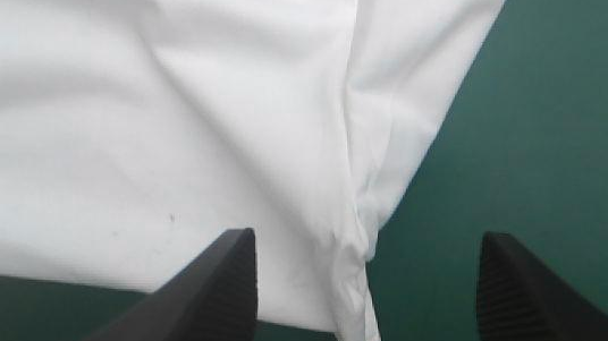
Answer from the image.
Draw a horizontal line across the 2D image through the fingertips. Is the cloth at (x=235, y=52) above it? Yes.
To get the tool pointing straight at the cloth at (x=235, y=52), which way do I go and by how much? You'd go 61 mm left and 12 mm up.
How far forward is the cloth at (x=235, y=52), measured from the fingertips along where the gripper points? Looks like 153 mm.
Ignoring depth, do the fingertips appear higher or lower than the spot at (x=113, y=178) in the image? The fingertips are lower in the image.
